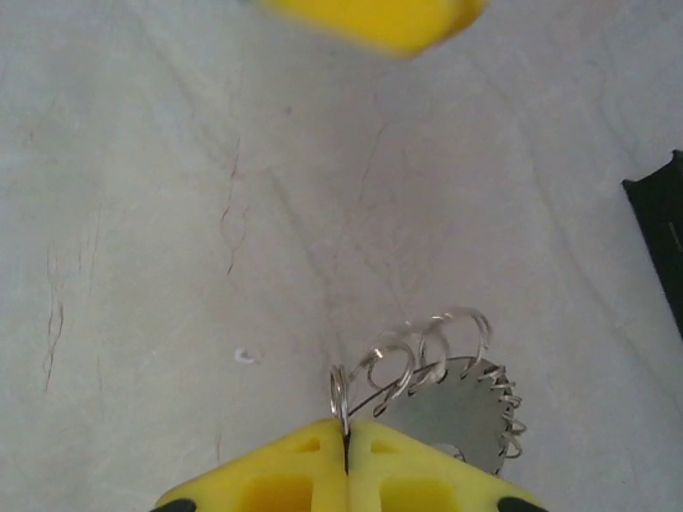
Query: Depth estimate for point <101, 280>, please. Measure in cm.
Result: 19
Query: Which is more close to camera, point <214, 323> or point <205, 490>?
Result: point <205, 490>
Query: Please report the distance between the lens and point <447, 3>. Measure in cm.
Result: 10
